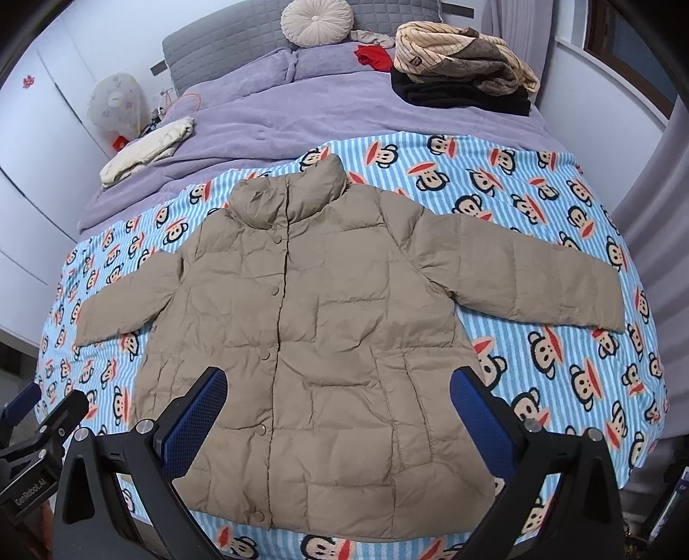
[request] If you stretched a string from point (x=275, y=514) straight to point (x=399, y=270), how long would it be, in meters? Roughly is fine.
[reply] around 0.37 m
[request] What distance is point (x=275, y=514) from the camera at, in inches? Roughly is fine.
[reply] around 9 in
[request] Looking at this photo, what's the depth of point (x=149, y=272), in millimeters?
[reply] around 463 mm
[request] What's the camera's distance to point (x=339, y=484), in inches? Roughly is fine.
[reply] around 10 in
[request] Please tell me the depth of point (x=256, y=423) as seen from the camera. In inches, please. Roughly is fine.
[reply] around 12 in
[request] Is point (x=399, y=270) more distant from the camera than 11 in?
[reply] yes
